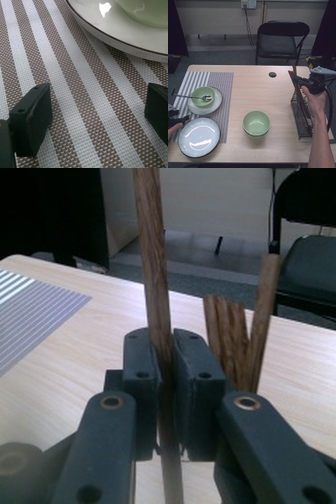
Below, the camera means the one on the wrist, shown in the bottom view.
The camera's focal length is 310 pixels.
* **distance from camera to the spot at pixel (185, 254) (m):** 1.97
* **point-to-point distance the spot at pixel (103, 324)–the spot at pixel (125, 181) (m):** 1.48
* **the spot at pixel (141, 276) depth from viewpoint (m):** 1.83
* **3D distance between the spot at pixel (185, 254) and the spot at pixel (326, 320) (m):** 0.93
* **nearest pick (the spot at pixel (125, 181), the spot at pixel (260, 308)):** spot at pixel (260, 308)
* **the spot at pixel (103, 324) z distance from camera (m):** 0.46
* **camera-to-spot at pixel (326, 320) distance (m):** 1.41
